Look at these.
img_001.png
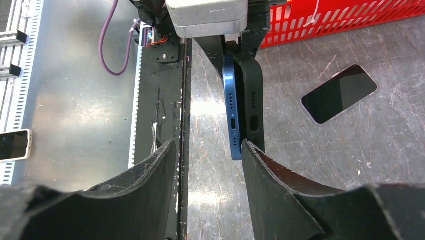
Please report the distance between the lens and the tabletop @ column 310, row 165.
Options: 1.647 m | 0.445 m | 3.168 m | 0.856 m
0.445 m
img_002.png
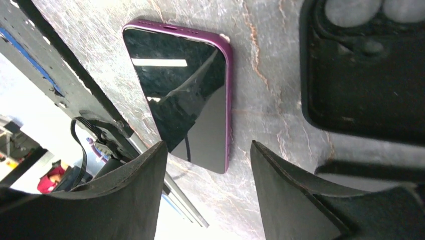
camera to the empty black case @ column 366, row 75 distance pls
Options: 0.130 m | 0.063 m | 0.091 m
0.091 m
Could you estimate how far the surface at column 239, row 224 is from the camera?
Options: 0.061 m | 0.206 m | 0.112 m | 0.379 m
0.379 m
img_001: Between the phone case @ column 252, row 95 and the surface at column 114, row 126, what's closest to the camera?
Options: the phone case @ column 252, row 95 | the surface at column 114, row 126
the phone case @ column 252, row 95
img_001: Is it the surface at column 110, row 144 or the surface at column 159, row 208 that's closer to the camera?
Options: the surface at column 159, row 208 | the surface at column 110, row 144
the surface at column 159, row 208
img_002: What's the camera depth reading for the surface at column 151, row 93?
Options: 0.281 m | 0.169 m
0.169 m
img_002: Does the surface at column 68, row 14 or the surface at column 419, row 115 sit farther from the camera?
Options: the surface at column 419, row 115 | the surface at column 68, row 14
the surface at column 68, row 14
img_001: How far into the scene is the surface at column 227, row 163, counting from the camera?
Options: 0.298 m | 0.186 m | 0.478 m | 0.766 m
0.478 m
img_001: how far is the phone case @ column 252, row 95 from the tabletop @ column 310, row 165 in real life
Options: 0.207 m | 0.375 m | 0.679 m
0.375 m
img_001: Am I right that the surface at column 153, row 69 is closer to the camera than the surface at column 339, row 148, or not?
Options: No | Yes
No
